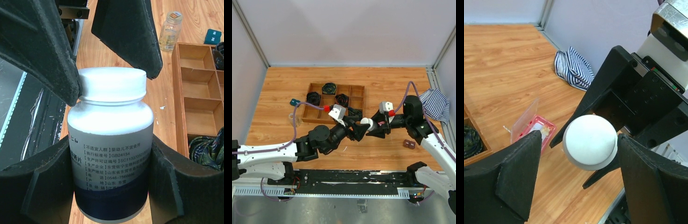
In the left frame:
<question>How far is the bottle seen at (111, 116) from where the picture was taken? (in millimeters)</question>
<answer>87mm</answer>
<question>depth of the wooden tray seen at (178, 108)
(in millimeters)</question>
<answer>387mm</answer>
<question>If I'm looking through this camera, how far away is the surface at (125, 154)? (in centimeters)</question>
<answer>9.0cm</answer>
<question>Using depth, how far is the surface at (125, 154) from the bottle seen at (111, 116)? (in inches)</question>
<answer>0.8in</answer>
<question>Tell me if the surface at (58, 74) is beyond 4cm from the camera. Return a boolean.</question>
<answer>true</answer>
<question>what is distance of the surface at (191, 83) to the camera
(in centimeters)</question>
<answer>44.7cm</answer>
